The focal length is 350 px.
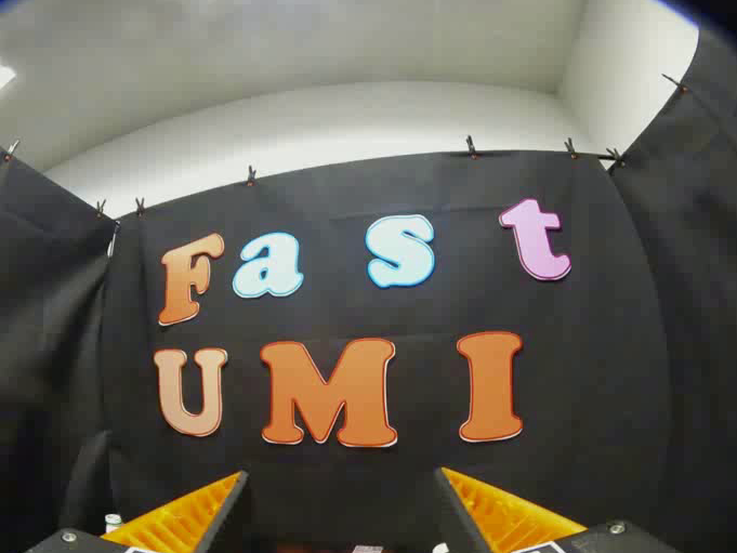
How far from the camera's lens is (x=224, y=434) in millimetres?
760

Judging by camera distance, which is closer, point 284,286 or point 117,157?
point 284,286

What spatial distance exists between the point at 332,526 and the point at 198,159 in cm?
192.4

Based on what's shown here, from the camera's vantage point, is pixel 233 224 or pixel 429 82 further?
pixel 429 82

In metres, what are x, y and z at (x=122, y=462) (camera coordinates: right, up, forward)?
(-0.758, -0.626, 0.746)

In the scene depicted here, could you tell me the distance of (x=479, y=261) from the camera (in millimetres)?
871

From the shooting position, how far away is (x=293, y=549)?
0.539 meters

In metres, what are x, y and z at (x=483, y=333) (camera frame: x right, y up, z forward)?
(0.270, -0.146, 0.789)

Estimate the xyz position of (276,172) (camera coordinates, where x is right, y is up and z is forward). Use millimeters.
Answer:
(-319, 439, 1201)

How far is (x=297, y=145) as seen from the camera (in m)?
1.607

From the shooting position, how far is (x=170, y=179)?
161.4 cm

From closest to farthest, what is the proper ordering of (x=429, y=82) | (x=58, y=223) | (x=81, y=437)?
(x=81, y=437)
(x=58, y=223)
(x=429, y=82)

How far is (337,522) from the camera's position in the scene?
627 mm

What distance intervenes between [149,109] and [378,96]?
4.719 feet

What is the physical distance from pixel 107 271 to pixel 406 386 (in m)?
1.137

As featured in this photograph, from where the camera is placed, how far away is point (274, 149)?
1.608 meters

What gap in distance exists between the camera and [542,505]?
0.584 m

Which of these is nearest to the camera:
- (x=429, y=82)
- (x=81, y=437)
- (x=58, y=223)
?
(x=81, y=437)

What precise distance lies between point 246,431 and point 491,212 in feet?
3.034

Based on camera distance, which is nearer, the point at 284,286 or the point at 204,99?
the point at 284,286

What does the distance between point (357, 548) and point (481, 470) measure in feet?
1.137

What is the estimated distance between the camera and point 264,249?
0.983 metres

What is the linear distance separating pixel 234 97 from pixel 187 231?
1.393 meters
